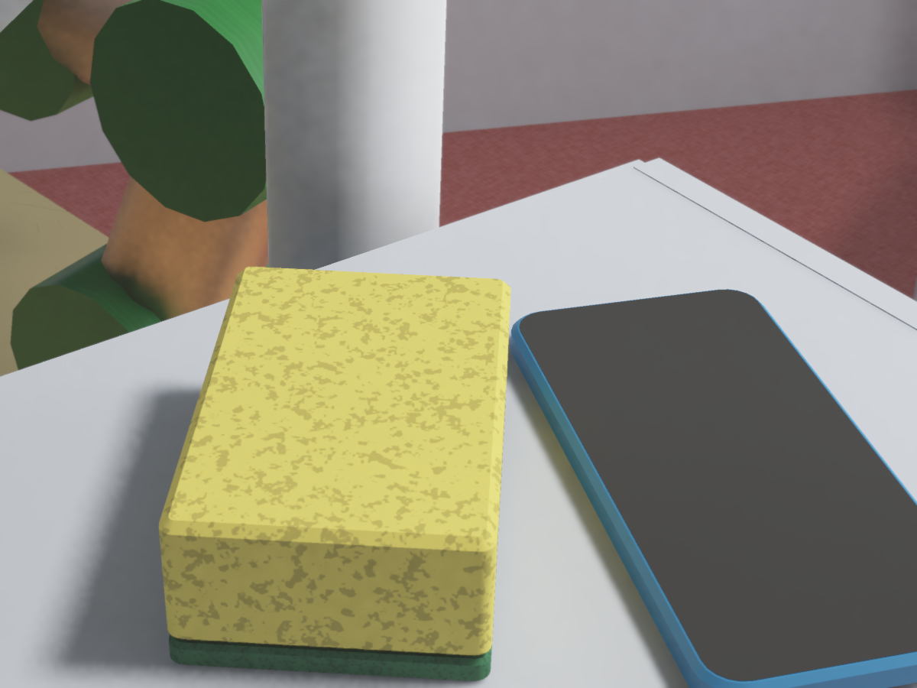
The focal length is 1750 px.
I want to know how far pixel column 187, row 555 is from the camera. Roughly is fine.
34 centimeters

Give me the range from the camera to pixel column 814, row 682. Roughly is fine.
34 centimeters

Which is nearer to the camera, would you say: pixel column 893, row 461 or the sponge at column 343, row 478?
the sponge at column 343, row 478

